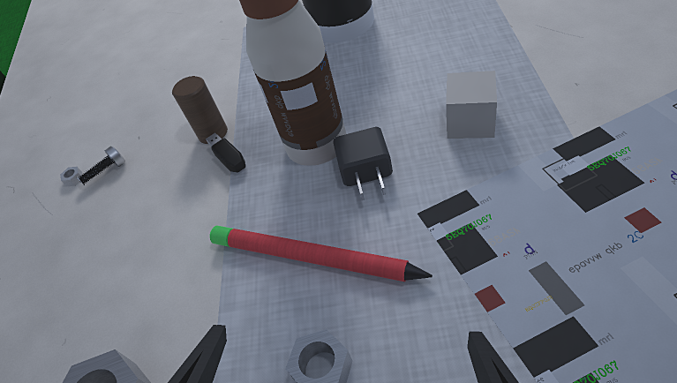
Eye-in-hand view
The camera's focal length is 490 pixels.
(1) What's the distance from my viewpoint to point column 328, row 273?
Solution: ~26.4 cm
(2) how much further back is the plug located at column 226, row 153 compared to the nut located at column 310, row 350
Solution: ~9.3 cm
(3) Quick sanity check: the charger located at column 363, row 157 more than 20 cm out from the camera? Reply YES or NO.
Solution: YES
